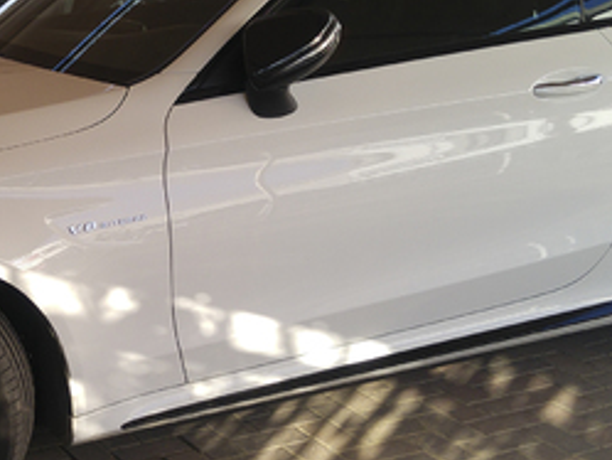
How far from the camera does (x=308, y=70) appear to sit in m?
3.53

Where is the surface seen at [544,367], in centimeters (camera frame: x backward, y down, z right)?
(-480, 49, 84)

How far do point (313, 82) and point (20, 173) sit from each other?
0.89 m

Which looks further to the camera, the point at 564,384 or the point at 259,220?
the point at 564,384

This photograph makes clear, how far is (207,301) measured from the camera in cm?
353

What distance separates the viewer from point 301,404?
14.7ft

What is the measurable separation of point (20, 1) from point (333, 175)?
152 centimetres

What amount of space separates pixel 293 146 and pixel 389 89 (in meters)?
0.37

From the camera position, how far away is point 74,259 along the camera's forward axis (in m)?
3.33

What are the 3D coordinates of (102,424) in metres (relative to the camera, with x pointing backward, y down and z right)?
(-3.48, 0.52, -0.54)

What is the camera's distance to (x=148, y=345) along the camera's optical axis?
348cm

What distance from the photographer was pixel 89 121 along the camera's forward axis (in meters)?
3.44

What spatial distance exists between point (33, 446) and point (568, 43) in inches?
81.6

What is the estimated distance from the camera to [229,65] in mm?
3612

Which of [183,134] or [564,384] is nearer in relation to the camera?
[183,134]

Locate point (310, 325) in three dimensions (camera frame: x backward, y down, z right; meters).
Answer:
(-3.71, 0.27, 0.01)

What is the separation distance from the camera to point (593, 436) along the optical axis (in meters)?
4.23

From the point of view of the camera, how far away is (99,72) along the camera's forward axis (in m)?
3.69

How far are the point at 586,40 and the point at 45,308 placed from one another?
75.5 inches

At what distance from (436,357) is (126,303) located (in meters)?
1.04
